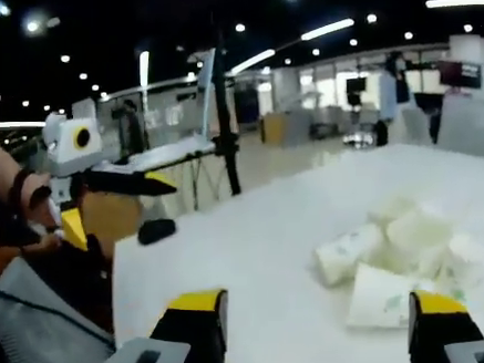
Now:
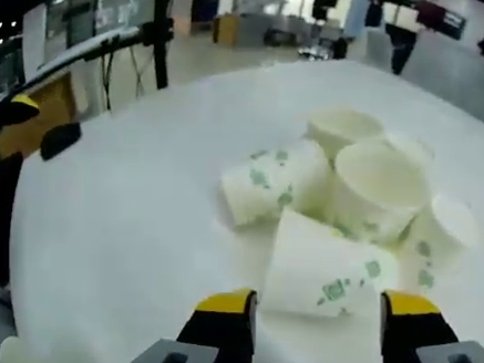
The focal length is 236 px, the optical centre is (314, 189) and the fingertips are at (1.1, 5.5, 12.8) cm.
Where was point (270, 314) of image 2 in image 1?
[354, 330]
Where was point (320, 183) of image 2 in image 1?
[380, 247]
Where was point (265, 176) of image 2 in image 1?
[345, 249]
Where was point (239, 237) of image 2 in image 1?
[330, 291]
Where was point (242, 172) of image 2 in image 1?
[330, 248]
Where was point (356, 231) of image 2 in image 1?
[405, 271]
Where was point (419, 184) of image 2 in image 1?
[442, 233]
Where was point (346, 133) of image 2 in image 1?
[392, 213]
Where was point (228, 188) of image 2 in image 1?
[323, 258]
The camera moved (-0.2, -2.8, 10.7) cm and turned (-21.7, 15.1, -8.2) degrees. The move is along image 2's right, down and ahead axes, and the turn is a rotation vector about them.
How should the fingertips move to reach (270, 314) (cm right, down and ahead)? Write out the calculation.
Same point in image 1: (354, 330)
Lens distortion: too large to triangulate
Depth ≈ 15.1 cm
Right of the camera ≈ -3.1 cm
Down from the camera ≈ 9.1 cm
From the fingertips = (right, down, depth) − fingertips = (-3.1, 9.1, 15.1) − (1.1, 5.5, 12.8) = (-4.2, 3.6, 2.3) cm
If I closed now, would that point be between the fingertips? no
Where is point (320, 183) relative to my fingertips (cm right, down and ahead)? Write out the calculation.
Same point in image 1: (380, 247)
Lens distortion: too large to triangulate
Depth ≈ 18.8 cm
Right of the camera = (x − centre x) × depth ÷ focal length = (320 − 314) × 18.8 ÷ 236 = 0.5 cm
Down from the camera = (y − centre y) × depth ÷ focal length = (183 − 189) × 18.8 ÷ 236 = -0.5 cm
From the fingertips = (right, down, depth) − fingertips = (0.5, -0.5, 18.8) − (1.1, 5.5, 12.8) = (-0.6, -6.0, 6.0) cm
If I closed now, would that point be between the fingertips? no
